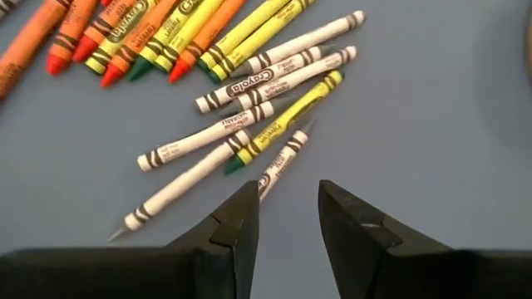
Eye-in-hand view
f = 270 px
In this shot, the vertical image direction of the yellow-green crayon at [324, 87] with respect to the grey-white crayon at [352, 21] is down.
The side of the image the yellow crayon at [211, 57] must move toward to reach the grey-white crayon at [352, 21] is the right.
The yellow-green crayon at [324, 87], compared to the yellow crayon at [211, 57], appears on the right side in the image.
